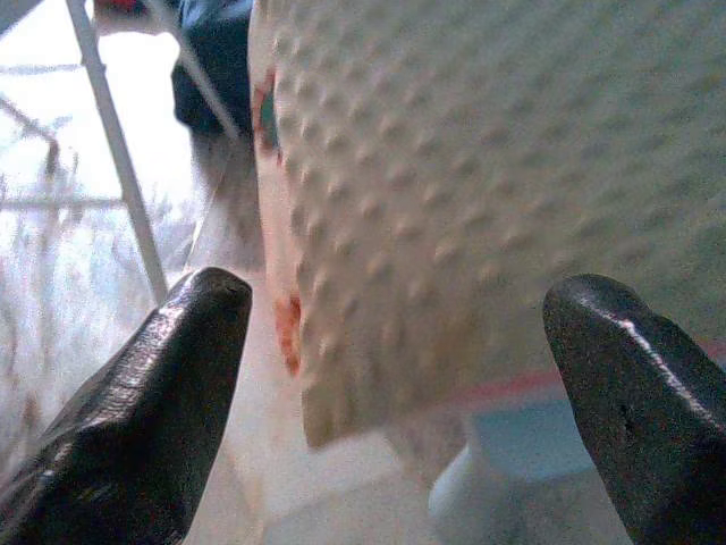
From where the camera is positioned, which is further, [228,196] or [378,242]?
[228,196]

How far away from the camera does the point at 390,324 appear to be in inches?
6.12

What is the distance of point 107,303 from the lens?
0.711 m

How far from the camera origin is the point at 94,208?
812 mm

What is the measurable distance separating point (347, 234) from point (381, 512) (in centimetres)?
41.8

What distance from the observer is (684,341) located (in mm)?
68

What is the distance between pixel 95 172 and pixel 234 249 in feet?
1.156

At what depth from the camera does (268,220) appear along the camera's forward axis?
0.704 ft

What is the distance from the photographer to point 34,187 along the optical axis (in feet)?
2.791

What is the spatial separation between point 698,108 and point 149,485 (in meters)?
0.212

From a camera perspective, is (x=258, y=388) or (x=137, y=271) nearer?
(x=258, y=388)

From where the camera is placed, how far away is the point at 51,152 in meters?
0.892

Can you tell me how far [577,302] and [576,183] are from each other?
90mm

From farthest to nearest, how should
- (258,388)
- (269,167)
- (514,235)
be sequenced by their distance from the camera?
1. (258,388)
2. (269,167)
3. (514,235)

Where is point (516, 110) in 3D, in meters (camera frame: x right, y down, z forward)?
(0.059, -0.064, 0.180)

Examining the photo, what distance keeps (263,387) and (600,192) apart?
1.692 ft

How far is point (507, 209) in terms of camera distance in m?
0.160

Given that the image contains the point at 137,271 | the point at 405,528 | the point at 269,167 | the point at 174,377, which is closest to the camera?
the point at 174,377

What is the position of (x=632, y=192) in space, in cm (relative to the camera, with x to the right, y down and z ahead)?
(9.2, -2.9, 15.9)

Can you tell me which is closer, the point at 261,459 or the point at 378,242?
the point at 378,242

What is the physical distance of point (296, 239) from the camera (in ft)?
0.599

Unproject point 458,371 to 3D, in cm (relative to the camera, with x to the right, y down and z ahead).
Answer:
(3.1, 3.2, 15.4)

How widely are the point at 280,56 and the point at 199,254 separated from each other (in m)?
0.566
